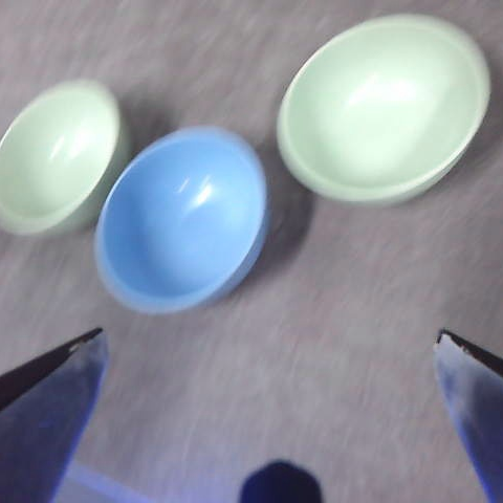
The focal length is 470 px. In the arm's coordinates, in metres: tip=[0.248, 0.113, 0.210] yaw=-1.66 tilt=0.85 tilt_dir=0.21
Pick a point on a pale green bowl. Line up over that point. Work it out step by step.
Pale green bowl: pixel (383, 110)
Spot straight below the gripper: (367, 415)
Error right in the image ≈ 0.032 m
Error up in the image ≈ 0.229 m
Image right, in the arm's axes = (cos(yaw), sin(yaw)) = (cos(-1.66), sin(-1.66)) = (-0.089, -0.996)
Image up, in the arm's axes = (-sin(yaw), cos(yaw)) = (0.996, -0.089)
Move = error right · image right + error up · image up = 0.032 · (-0.089, -0.996) + 0.229 · (0.996, -0.089) = (0.225, -0.052) m
Goal = tip + move = (0.248, 0.113) + (0.225, -0.052) = (0.473, 0.061) m
Length of the move = √(0.225² + (-0.052)²) = 0.231 m
Lined up before the move (within 0.02 m)? 0.231 ≥ 0.02, so no
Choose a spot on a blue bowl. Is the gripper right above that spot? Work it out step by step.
Blue bowl: pixel (179, 236)
Spot straight below the gripper: (367, 415)
Error right in the image ≈ -0.147 m
Error up in the image ≈ 0.146 m
Image right, in the arm's axes = (cos(yaw), sin(yaw)) = (cos(-1.66), sin(-1.66)) = (-0.089, -0.996)
Image up, in the arm's axes = (-sin(yaw), cos(yaw)) = (0.996, -0.089)
Move = error right · image right + error up · image up = -0.147 · (-0.089, -0.996) + 0.146 · (0.996, -0.089) = (0.158, 0.133) m
Goal = tip + move = (0.248, 0.113) + (0.158, 0.133) = (0.406, 0.246) m
Length of the move = √(0.158² + 0.133²) = 0.207 m
Lined up (within 0.02 m)? 0.207 ≥ 0.02, so no
